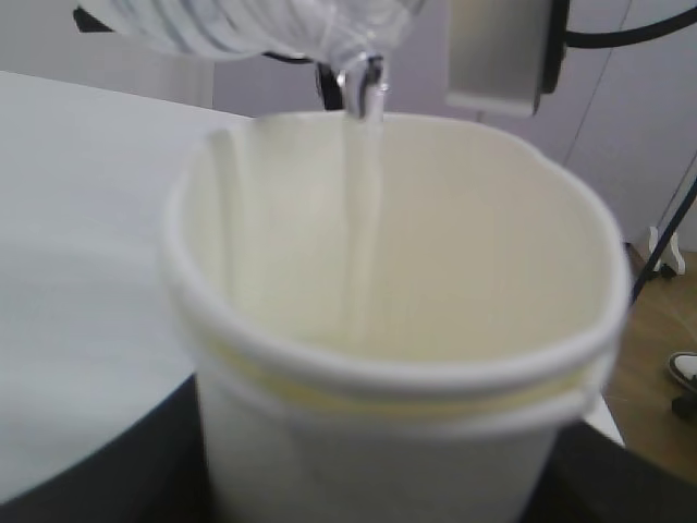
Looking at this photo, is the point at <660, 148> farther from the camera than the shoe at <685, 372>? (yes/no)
Yes
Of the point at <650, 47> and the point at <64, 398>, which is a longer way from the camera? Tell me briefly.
I think the point at <650, 47>.
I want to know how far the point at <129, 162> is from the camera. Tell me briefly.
Close to 0.38 meters.
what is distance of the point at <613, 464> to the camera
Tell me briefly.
Roughly 0.07 meters from the viewpoint.
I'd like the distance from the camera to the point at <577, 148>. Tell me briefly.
Approximately 1.84 meters.
